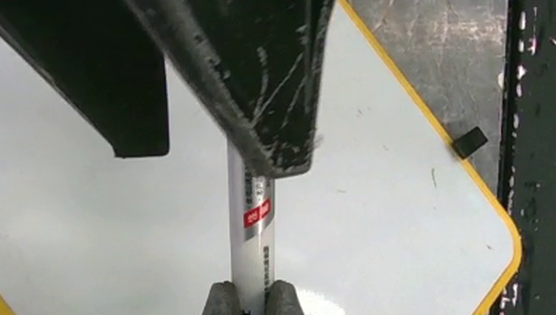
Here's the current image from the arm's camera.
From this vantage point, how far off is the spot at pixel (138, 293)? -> 263 mm
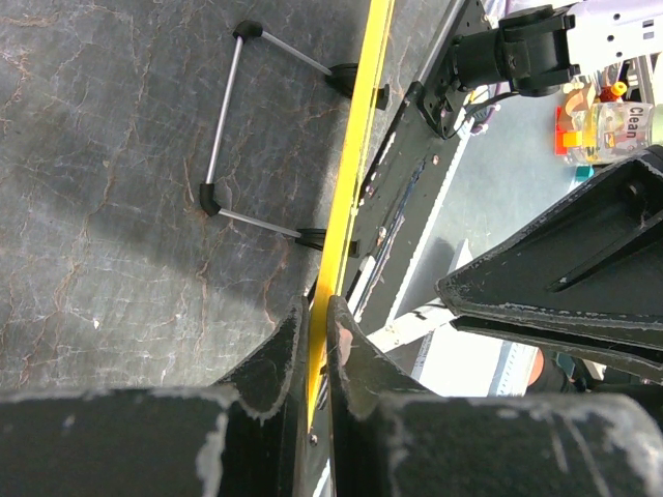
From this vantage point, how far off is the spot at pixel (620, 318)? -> 135 mm
